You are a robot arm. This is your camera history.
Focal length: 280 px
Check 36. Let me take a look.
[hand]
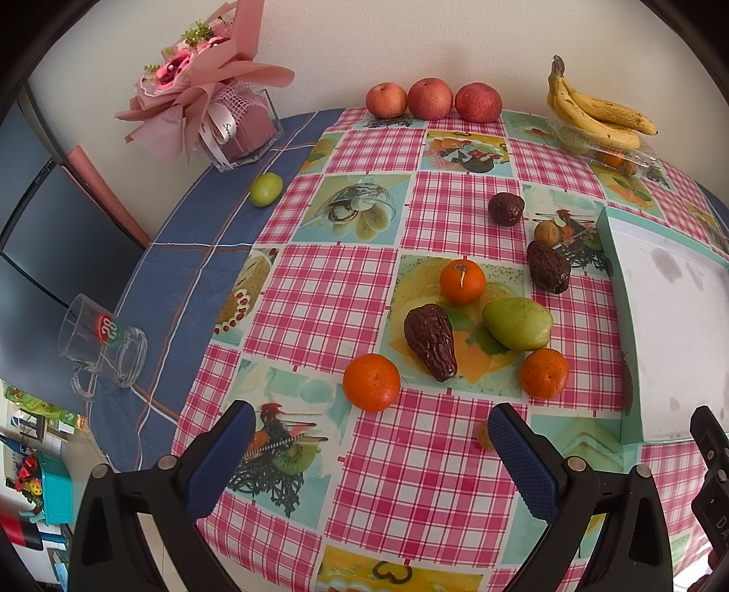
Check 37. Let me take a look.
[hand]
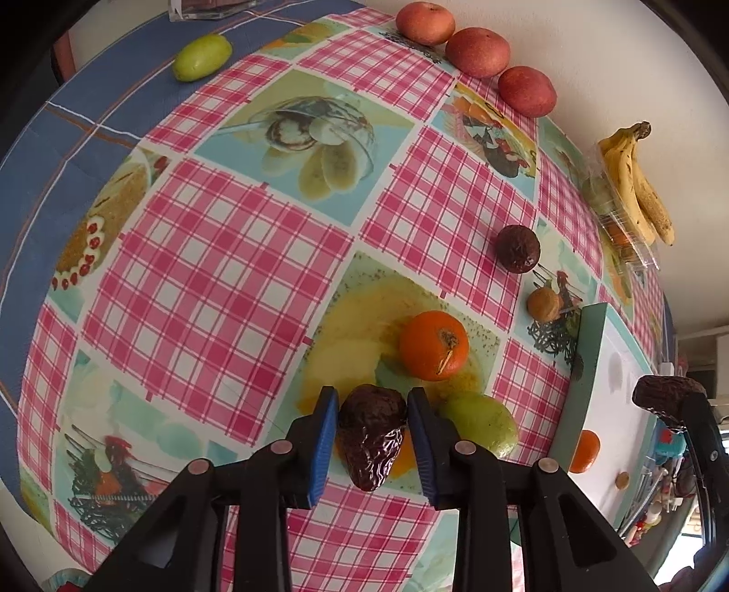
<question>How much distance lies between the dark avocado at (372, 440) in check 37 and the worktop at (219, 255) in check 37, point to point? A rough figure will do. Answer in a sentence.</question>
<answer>The straight-line distance between the dark avocado at (372, 440) in check 37 and the worktop at (219, 255) in check 37 is 5 inches.</answer>
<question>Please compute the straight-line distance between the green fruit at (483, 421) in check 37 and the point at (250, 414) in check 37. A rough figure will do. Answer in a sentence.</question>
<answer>Measured point to point, the green fruit at (483, 421) in check 37 and the point at (250, 414) in check 37 are 5 inches apart.</answer>
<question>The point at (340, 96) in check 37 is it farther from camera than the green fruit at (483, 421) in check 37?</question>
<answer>Yes.</answer>
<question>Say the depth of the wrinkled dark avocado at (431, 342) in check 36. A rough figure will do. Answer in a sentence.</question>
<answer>The distance between the camera and the wrinkled dark avocado at (431, 342) in check 36 comes out to 7 inches.</answer>
